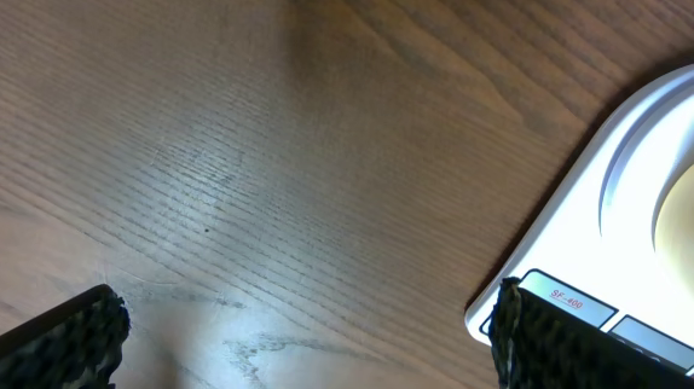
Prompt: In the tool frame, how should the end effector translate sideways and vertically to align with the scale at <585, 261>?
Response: Go 16.3 cm to the right and 7.6 cm down.

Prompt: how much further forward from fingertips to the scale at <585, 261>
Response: 11.3 cm from the fingertips.

